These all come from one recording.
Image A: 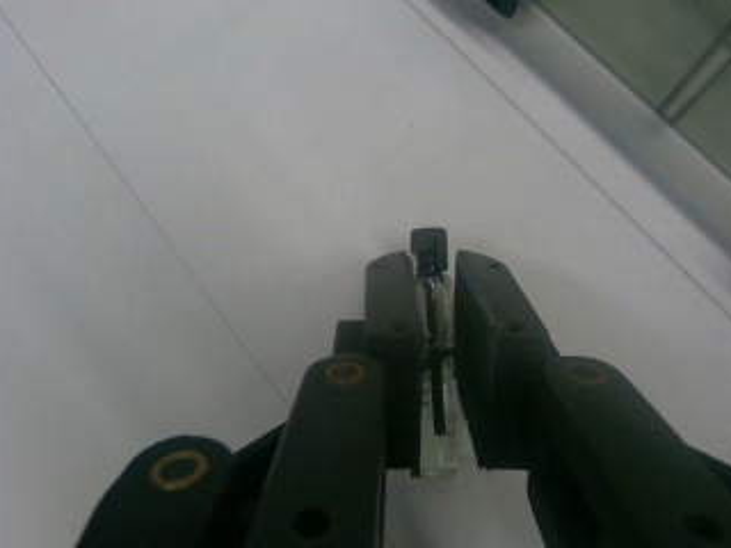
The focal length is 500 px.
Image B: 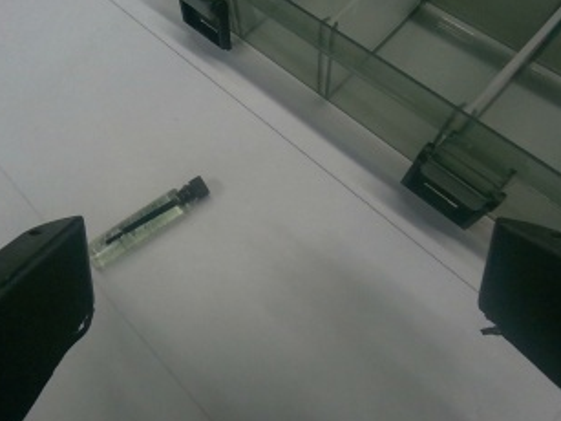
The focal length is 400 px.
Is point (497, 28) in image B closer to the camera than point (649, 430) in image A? Nope.
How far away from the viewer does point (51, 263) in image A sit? 5.3 inches.
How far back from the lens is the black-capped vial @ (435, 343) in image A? 3.6 inches.
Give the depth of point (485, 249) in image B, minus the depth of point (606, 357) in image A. 1.2 inches.
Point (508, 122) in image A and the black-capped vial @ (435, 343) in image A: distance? 2.6 inches.
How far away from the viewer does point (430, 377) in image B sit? 5.2 inches.
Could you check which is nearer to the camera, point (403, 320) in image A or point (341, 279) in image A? Point (403, 320) in image A.
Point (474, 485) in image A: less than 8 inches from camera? Yep.
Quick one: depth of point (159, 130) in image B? 6.5 inches.
